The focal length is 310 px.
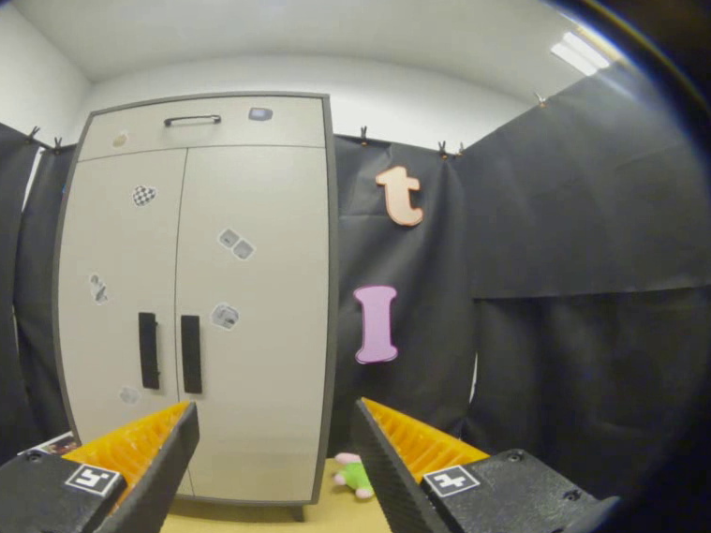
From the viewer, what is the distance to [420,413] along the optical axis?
1.092m

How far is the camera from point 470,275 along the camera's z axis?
123.2 centimetres

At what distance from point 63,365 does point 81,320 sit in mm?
121

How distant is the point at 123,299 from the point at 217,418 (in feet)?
0.950

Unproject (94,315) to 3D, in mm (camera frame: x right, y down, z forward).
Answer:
(-440, 89, 362)

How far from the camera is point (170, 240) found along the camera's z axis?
426 millimetres

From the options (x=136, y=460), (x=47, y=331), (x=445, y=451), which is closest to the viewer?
(x=136, y=460)

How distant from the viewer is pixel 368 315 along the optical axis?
3.477 feet

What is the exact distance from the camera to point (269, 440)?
432 millimetres

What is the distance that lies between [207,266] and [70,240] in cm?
28.6

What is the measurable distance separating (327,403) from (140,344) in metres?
0.335

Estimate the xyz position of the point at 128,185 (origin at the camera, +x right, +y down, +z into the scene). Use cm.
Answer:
(-39.4, -18.1, 41.2)

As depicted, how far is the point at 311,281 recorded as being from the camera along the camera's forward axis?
1.573 feet

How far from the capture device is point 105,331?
36.7cm

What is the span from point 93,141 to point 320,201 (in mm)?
507

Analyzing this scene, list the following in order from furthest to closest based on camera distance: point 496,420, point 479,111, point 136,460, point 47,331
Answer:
point 479,111 → point 496,420 → point 47,331 → point 136,460

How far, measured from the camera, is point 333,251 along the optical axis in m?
0.495

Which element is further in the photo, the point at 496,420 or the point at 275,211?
the point at 496,420

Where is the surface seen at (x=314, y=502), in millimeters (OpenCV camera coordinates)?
(-39, 549, 437)

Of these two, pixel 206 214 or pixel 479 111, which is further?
pixel 479 111

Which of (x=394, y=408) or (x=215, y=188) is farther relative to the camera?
(x=394, y=408)

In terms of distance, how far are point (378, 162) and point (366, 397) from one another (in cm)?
107.3

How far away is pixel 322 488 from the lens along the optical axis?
26.18 inches
